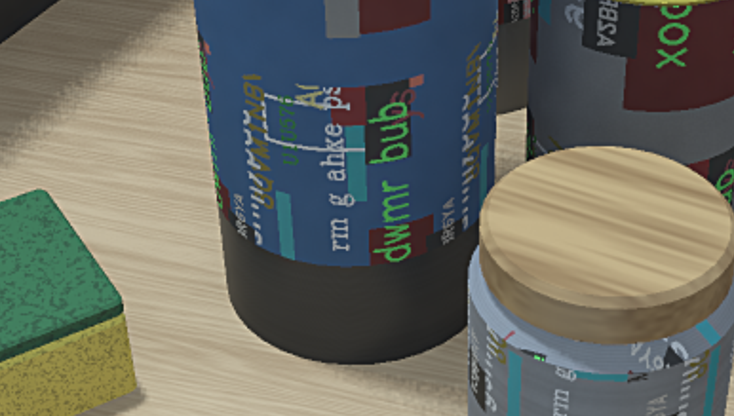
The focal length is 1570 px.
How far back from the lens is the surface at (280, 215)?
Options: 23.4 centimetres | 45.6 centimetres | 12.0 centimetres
45.6 centimetres
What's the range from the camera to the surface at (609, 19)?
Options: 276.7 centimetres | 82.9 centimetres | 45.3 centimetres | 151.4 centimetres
45.3 centimetres
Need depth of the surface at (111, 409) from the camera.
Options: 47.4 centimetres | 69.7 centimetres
47.4 centimetres
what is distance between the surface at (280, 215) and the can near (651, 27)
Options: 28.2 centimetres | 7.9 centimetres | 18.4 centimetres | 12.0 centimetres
12.0 centimetres
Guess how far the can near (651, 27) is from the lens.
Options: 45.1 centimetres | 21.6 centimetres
45.1 centimetres
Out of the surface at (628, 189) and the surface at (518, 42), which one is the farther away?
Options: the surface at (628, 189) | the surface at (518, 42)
the surface at (518, 42)
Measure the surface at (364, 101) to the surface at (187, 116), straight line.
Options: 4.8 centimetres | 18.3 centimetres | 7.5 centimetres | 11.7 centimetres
18.3 centimetres
